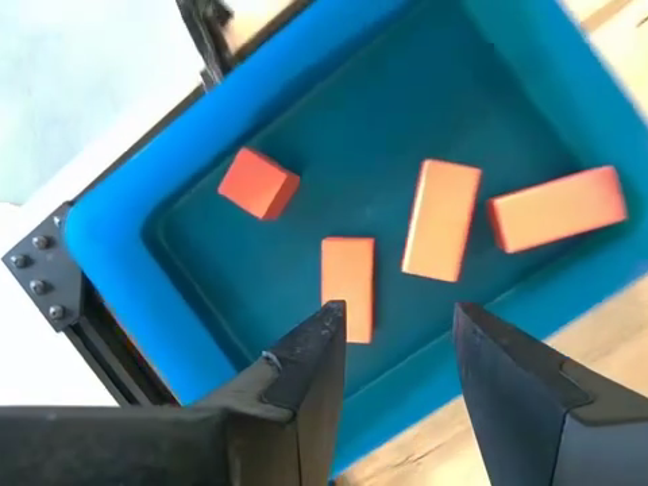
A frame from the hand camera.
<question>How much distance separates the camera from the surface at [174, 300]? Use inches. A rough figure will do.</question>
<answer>11 in</answer>
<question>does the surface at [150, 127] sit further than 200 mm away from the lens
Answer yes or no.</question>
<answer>yes</answer>
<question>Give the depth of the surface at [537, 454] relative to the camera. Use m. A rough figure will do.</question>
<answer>0.06 m</answer>
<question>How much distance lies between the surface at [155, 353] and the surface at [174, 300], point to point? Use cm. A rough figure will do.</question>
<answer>4 cm</answer>
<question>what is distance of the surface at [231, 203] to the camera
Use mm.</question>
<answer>280 mm</answer>
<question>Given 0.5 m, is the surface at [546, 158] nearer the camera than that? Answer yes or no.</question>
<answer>yes</answer>
